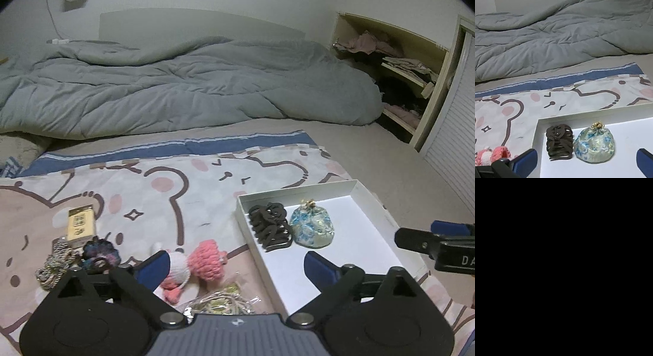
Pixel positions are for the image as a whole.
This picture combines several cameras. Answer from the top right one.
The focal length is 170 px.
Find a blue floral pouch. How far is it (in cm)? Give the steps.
Location: (595, 146)
Endpoints: (576, 156), (612, 135)
Size in the image = sqrt((612 - 576)^2 + (156 - 135)^2) = 42 px
Physical size: about 9.2 cm
Depth = focal length * physical size / size in the image = 170 * 9.2 / 42 = 37.2 cm
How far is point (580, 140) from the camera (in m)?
0.361
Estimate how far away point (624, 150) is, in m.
0.367
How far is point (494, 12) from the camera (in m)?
0.894
